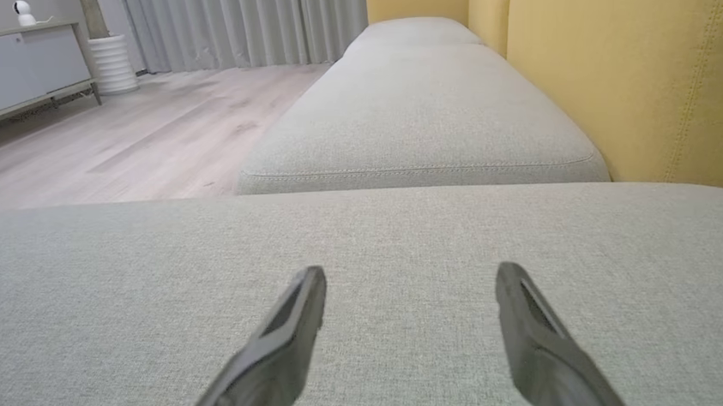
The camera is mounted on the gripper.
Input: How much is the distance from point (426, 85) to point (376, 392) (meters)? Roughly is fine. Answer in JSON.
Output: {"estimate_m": 0.74}
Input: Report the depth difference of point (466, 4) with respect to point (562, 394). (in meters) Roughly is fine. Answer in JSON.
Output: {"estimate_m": 2.44}
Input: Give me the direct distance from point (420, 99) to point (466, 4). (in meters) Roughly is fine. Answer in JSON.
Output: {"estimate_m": 2.06}
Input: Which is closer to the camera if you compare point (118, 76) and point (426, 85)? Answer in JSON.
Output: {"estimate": "point (426, 85)"}
